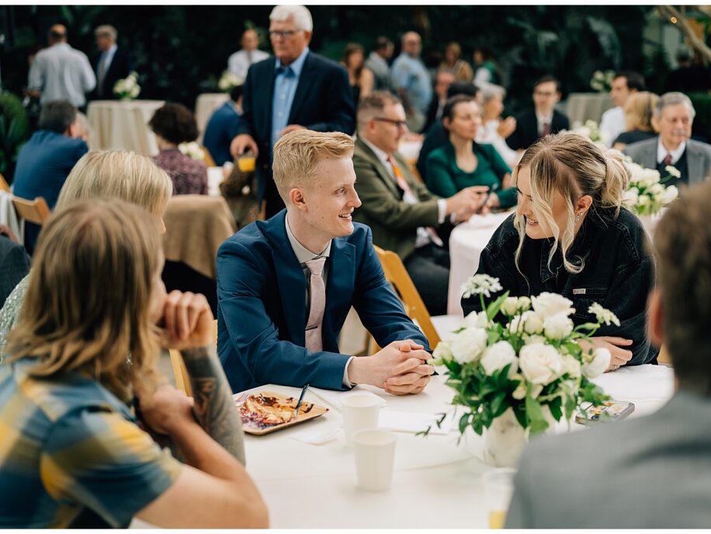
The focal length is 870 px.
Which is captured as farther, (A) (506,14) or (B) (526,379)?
(A) (506,14)

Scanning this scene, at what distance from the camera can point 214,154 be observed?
668cm

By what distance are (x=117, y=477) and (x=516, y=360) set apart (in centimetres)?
71

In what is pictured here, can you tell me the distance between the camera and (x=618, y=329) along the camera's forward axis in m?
2.33

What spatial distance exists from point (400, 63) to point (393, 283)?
29.0 ft

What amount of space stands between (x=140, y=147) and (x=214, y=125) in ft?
13.7

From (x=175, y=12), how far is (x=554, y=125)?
824 cm

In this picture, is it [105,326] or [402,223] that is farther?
[402,223]

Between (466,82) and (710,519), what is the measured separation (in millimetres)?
6082

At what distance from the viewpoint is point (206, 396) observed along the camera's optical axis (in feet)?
4.84

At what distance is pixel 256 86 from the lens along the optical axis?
484 cm

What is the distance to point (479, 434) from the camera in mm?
1577

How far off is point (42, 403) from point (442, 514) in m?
0.68

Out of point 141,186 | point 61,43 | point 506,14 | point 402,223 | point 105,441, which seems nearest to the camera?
point 105,441

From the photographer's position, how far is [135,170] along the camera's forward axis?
217 centimetres

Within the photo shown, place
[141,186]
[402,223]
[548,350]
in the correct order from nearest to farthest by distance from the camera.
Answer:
[548,350]
[141,186]
[402,223]

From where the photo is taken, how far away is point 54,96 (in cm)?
1058

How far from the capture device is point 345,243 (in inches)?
97.1

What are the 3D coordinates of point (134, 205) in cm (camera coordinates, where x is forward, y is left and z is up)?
(131, 33, 9)

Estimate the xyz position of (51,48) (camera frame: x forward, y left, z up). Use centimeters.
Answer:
(1053, 368, 264)

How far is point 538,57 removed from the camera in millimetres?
14268

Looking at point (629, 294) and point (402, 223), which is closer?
point (629, 294)

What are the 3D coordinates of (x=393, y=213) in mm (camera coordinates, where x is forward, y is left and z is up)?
(4289, -188, 262)
